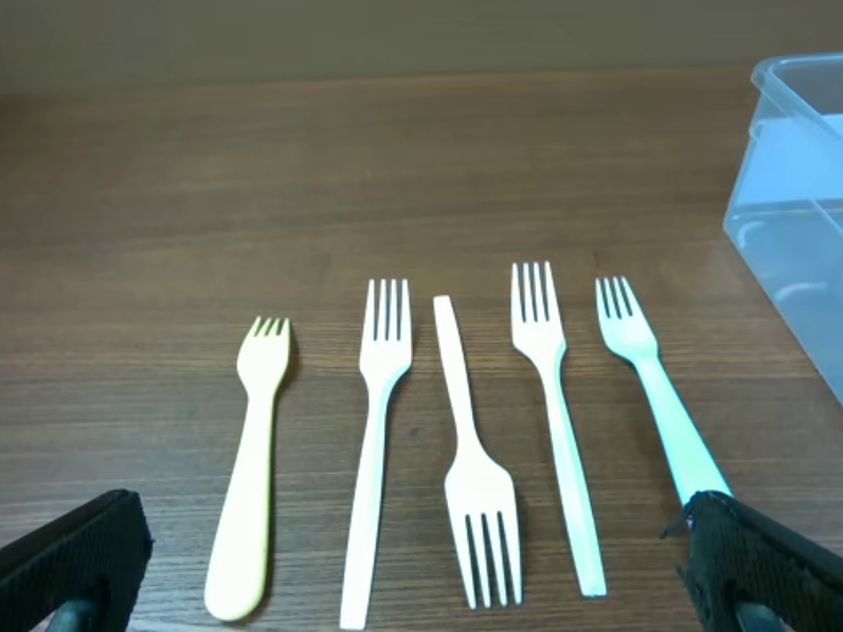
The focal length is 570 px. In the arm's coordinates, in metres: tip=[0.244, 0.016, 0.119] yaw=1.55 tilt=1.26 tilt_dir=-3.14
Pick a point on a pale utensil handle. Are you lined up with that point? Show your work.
Pale utensil handle: at (694, 471)
Spot straight below the gripper: below the picture
Offset right in the picture ~ 0.108 m
Offset up in the picture ~ 0.081 m
Picture right, in the arm's axes = (cos(yaw), sin(yaw)) = (cos(1.55), sin(1.55)) = (0.021, 1.000)
Picture up, in the arm's axes = (-sin(yaw), cos(yaw)) = (-1.000, 0.021)
Move = offset right * picture right + offset up * picture up = 0.108 * (0.021, 1.000) + 0.081 * (-1.000, 0.021) = (-0.079, 0.110) m
Goal = tip + move = (0.244, 0.016) + (-0.079, 0.110) = (0.165, 0.126) m
Distance to move = sqrt((-0.079)**2 + 0.110**2) = 0.135 m
Lined up (within 0.02 m)? 0.135 >= 0.02, so no
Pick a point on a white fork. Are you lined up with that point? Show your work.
White fork: at (534, 313)
Spot straight below the gripper: below the picture
Offset right in the picture ~ 0.055 m
Offset up in the picture ~ 0.183 m
Picture right, in the arm's axes = (cos(yaw), sin(yaw)) = (cos(1.55), sin(1.55)) = (0.021, 1.000)
Picture up, in the arm's axes = (-sin(yaw), cos(yaw)) = (-1.000, 0.021)
Move = offset right * picture right + offset up * picture up = 0.055 * (0.021, 1.000) + 0.183 * (-1.000, 0.021) = (-0.182, 0.059) m
Goal = tip + move = (0.244, 0.016) + (-0.182, 0.059) = (0.062, 0.075) m
Distance to move = sqrt((-0.182)**2 + 0.059**2) = 0.191 m
Lined up (within 0.02 m)? 0.191 >= 0.02, so no
